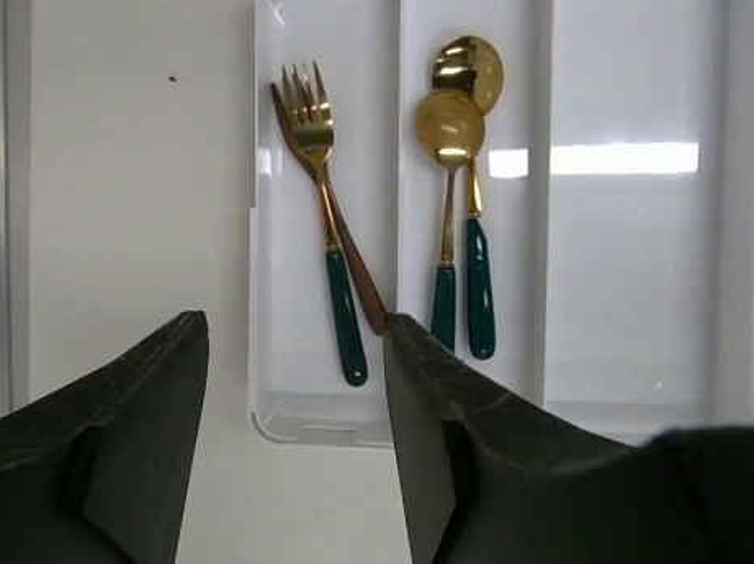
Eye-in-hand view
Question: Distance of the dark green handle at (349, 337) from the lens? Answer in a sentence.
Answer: I'd estimate 15.0 inches.

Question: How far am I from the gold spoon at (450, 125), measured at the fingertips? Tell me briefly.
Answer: 9.7 inches from the fingertips.

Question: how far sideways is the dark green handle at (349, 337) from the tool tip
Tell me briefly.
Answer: Should be 1.0 inches to the right.

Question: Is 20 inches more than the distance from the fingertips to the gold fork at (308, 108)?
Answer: yes

